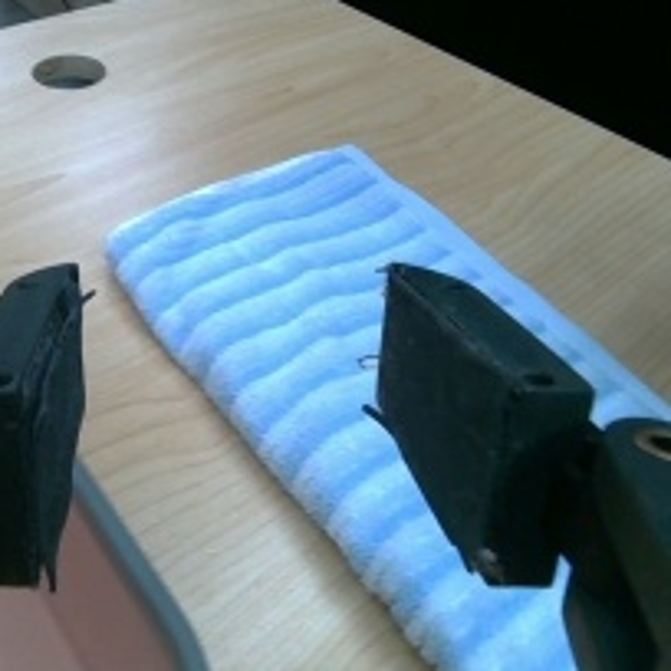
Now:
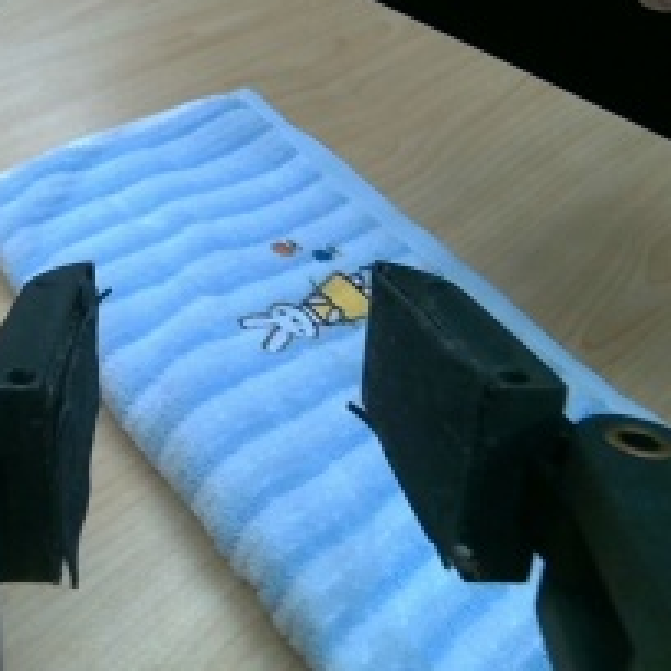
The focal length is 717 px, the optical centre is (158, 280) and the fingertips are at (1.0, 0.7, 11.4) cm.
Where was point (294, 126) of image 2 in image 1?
[394, 180]
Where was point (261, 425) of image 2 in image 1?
[388, 456]
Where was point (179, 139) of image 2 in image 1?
[291, 191]
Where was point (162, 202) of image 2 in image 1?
[280, 248]
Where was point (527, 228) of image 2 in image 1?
[620, 283]
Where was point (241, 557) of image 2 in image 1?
[375, 574]
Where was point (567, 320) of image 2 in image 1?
[663, 372]
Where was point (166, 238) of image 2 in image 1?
[285, 282]
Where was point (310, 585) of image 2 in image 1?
[443, 601]
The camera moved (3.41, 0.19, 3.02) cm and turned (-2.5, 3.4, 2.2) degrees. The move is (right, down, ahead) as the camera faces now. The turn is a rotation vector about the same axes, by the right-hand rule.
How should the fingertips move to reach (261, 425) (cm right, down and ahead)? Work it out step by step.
In image 1: (388, 456)
Lens distortion: small
Corrected for the turn = (388, 456) rotated by (2.5, -3.4, -2.2) degrees = (346, 413)
Disparity in x = 346 - 261 = 85 px
Pixels from centre = 346 - 158 = 188 px
Depth = (focal length × move right - pixels from centre × move ahead) / disparity = (717 × 3.41 - 188 × 3.02) / 85 = (2444.97 - 567.76) / 85 = 1877.21 / 85 = 22.1 cm
Right of the camera = (x - centre x) × depth / focal length = (261 - 158) × 22.1 / 717 = 3.2 cm
Down from the camera = (y - centre y) × depth / focal length = (425 - 280) × 22.1 / 717 = 4.5 cm
From the fingertips = (right, down, depth) - fingertips = (3.2, 4.5, 22.1) - (1.0, 0.7, 11.4) = (2.2, 3.8, 10.7) cm
If I closed now, would that point be between the fingertips? no
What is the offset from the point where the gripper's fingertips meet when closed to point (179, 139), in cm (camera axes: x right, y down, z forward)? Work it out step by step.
In image 1: (291, 191)
Lens distortion: small
Corrected for the turn = (291, 191) rotated by (2.5, -3.4, -2.2) degrees = (244, 156)
Disparity in x = 244 - 179 = 65 px
Pixels from centre = 244 - 158 = 86 px
Depth = (focal length × move right - pixels from centre × move ahead) / disparity = (717 × 3.41 - 86 × 3.02) / 65 = (2444.97 - 259.72) / 65 = 2185.25 / 65 = 33.6 cm
Right of the camera = (x - centre x) × depth / focal length = (179 - 158) × 33.6 / 717 = 1.0 cm
Down from the camera = (y - centre y) × depth / focal length = (139 - 280) × 33.6 / 717 = -6.6 cm
From the fingertips = (right, down, depth) - fingertips = (1.0, -6.6, 33.6) - (1.0, 0.7, 11.4) = (0.0, -7.3, 22.2) cm
If I closed now, would that point be between the fingertips? no
